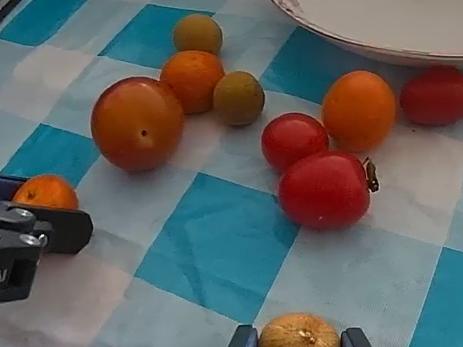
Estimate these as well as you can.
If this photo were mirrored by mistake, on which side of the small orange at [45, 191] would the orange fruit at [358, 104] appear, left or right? Left
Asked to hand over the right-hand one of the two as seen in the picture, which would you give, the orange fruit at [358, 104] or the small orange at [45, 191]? The orange fruit
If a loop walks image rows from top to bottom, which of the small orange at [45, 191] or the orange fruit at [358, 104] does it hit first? The orange fruit
